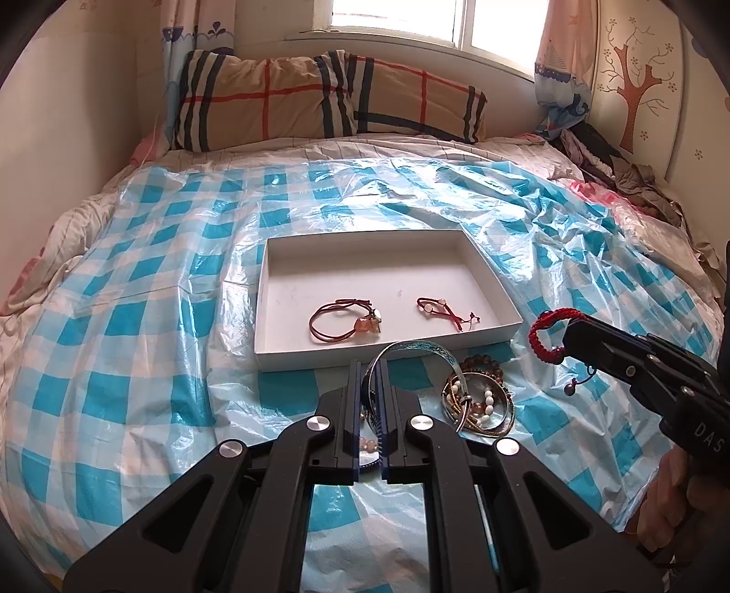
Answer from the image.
Camera distance of the plaid pillow at x=319, y=100? No need to be exact. -> 76cm.
distance camera the white shallow box at x=273, y=273
No need to be exact. -> 36cm.
How far is the point at x=223, y=147 from where the picture was taken? No need to be exact. -> 76cm.
I'd like the distance from the camera to the point at x=211, y=228. No need to be exact. -> 46cm.
need distance the white shallow box at x=273, y=273 to the plaid pillow at x=319, y=100
No need to be exact. -> 74cm.
Check which of the point at x=537, y=418 and the point at x=441, y=327 is farther from the camera. -> The point at x=441, y=327.
